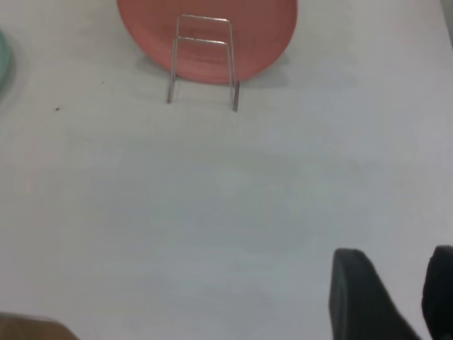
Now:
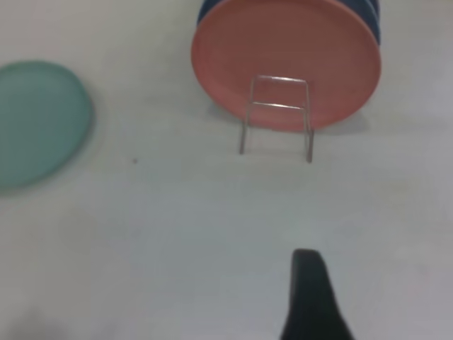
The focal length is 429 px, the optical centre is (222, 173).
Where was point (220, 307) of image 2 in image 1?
[146, 241]
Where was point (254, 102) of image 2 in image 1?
[181, 52]
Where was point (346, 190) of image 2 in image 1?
[269, 135]
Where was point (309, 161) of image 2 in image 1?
[235, 110]
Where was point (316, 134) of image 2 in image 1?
[241, 86]
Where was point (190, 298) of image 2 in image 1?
[114, 234]
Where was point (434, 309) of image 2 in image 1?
[348, 234]
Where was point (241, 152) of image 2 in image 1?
[168, 101]
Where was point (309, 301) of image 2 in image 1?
on the gripper
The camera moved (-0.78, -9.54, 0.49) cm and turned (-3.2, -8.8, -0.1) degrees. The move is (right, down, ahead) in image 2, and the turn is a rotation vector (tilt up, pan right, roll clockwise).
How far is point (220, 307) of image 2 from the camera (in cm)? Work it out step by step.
In image 1: (146, 241)
Lens distortion: small
Without the rotation = (146, 241) rotated by (3.2, 8.8, 0.1) degrees = (213, 216)
Disparity in y = 216 - 307 = -91 px
Pixels from centre = 216 - 173 = 43 px
Depth = (focal length · move down - pixels from centre · move ahead) / disparity = (429 · (-9.54) - 43 · 0.49) / (-91) = (-4092.66 - 21.07) / (-91) = -4113.73 / (-91) = 45.2 cm
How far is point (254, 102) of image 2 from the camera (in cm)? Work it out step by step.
In image 1: (181, 52)
Lens distortion: small
Without the rotation = (181, 52) rotated by (3.2, 8.8, 0.1) degrees = (247, 26)
Disparity in y = 26 - 102 = -76 px
Pixels from centre = 26 - 173 = -147 px
Depth = (focal length · move down - pixels from centre · move ahead) / disparity = (429 · (-9.54) - (-147) · 0.49) / (-76) = (-4092.66 - (-72.03)) / (-76) = -4020.63 / (-76) = 52.9 cm
